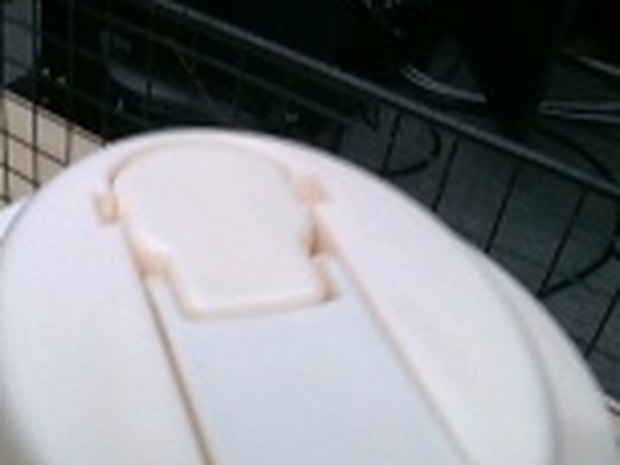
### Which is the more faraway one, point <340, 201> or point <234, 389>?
point <340, 201>

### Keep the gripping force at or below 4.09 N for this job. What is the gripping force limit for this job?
4.09 N

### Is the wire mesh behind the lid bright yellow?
No, the wire mesh is dark, close to black.

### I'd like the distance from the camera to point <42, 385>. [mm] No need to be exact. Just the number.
86

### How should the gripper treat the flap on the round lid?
Move it gently and avoid forcing it, so the hinge area isn't damaged.

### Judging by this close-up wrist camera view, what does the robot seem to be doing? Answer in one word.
Inspecting

